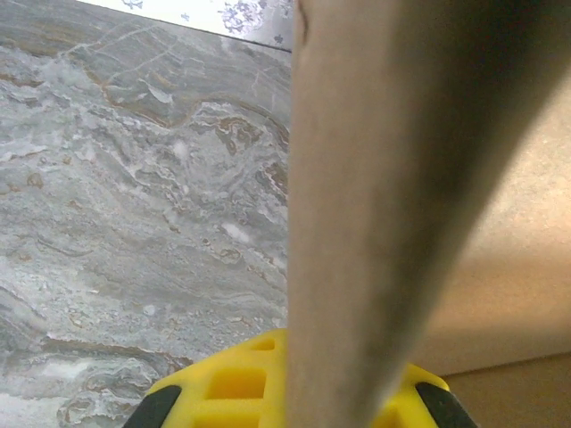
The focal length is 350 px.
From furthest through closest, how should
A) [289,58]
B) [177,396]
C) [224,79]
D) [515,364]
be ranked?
[289,58]
[224,79]
[515,364]
[177,396]

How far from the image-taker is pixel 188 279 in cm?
35.3

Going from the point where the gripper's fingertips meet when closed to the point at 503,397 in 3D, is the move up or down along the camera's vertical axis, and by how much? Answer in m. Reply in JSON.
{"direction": "down", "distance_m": 0.024}

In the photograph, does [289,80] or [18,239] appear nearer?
[18,239]

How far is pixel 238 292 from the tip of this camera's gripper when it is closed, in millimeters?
280

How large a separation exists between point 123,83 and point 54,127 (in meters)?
0.086

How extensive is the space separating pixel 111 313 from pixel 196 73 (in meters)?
0.282

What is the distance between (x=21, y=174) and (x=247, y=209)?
0.727ft

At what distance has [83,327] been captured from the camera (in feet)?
1.036

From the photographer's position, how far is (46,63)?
1.210 ft

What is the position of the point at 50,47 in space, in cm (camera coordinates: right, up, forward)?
(-25.9, 18.1, 37.5)

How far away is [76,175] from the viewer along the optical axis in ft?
1.143

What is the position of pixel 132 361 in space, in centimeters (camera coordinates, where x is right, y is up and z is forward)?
(-14.5, -13.6, 32.0)

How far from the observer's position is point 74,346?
31.0 centimetres

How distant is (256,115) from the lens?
42.5 centimetres

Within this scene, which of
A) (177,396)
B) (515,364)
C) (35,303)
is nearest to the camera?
(177,396)

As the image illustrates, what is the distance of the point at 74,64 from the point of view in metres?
0.377

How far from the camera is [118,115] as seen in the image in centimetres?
37.6

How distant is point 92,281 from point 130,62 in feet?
0.808

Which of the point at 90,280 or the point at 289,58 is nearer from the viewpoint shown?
the point at 90,280

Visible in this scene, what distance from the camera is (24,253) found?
31.8 cm

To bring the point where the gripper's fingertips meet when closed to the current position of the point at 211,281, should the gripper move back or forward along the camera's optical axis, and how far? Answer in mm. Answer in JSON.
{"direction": "forward", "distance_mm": 266}

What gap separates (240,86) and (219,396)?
0.412 meters

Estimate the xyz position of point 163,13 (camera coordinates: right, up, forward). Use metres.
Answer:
(-0.151, 0.240, 0.414)

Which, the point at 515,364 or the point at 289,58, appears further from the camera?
the point at 289,58

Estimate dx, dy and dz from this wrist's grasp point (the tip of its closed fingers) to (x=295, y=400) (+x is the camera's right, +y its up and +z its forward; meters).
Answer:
(0.000, 0.003, -0.033)

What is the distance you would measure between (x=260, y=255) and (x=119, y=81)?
249mm
